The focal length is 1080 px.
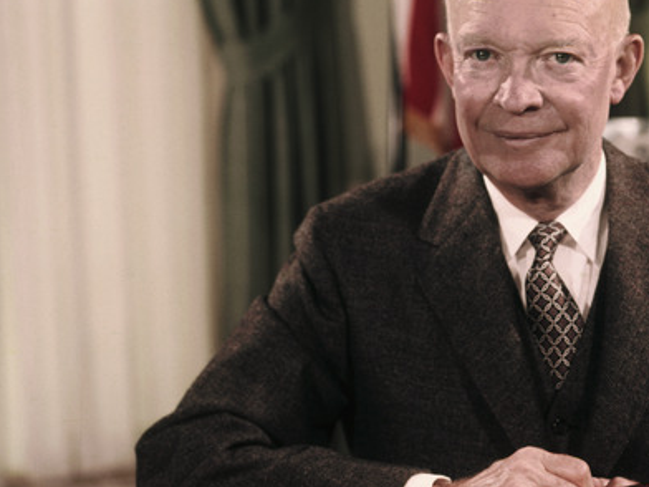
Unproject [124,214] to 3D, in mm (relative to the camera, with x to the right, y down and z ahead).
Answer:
(-826, -121, 4624)

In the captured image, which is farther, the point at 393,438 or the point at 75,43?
the point at 75,43

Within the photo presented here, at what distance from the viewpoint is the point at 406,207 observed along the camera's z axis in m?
1.67

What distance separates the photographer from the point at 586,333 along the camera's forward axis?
1478 millimetres

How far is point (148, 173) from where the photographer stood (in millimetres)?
4645

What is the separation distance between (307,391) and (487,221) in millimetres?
361

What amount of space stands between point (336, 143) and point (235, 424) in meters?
3.29

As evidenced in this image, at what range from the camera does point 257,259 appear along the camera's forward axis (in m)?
4.53

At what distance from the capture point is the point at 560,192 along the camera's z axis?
1.55 meters

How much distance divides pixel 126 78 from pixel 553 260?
3327 millimetres

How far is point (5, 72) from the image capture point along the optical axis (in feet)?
14.8

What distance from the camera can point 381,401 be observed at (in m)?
1.59

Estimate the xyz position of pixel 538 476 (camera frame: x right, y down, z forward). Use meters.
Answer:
(0.24, 0.26, 1.20)

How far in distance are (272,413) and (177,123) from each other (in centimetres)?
331

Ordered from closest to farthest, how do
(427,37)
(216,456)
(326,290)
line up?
1. (216,456)
2. (326,290)
3. (427,37)

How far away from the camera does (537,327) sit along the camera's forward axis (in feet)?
4.94

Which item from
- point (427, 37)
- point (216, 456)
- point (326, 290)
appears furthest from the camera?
point (427, 37)

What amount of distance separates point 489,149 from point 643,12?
10.7 feet

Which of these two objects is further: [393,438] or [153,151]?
[153,151]

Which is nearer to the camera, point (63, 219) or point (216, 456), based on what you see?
point (216, 456)

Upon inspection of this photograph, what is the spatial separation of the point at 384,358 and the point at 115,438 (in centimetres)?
327

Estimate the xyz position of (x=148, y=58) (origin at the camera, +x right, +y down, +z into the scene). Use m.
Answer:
(-0.73, -0.77, 4.61)

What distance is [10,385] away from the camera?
15.0ft
